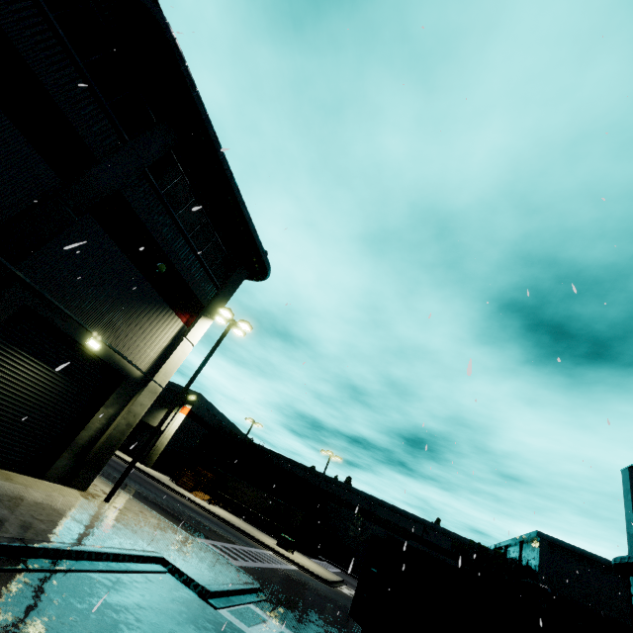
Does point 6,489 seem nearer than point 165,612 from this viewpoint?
No

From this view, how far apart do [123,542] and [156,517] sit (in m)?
6.60

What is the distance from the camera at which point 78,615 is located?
5.77m

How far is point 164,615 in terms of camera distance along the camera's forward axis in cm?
738

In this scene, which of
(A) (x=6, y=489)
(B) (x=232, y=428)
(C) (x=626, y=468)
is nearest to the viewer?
(A) (x=6, y=489)

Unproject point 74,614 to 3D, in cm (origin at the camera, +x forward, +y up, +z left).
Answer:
(574, -541, 439)

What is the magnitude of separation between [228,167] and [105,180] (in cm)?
542

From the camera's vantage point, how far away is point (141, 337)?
556 inches

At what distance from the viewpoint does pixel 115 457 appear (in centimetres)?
3509

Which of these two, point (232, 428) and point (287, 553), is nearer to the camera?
point (287, 553)

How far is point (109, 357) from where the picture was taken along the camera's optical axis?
12977mm

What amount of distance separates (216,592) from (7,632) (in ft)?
21.9

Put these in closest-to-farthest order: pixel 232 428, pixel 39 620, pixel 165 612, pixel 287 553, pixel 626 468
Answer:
pixel 39 620 → pixel 165 612 → pixel 626 468 → pixel 287 553 → pixel 232 428

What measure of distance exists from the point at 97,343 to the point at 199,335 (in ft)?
17.1

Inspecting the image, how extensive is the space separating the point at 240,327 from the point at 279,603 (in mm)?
12856

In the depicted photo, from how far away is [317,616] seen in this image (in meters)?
14.4

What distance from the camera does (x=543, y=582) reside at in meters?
42.6

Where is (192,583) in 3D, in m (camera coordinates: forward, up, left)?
(9.70, -8.17, 3.80)

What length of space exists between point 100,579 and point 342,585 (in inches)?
1197

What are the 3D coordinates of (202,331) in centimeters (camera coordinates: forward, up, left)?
(1712, -83, 618)

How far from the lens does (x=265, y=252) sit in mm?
18953

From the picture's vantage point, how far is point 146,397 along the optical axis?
48.5ft

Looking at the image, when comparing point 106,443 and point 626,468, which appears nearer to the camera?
point 106,443
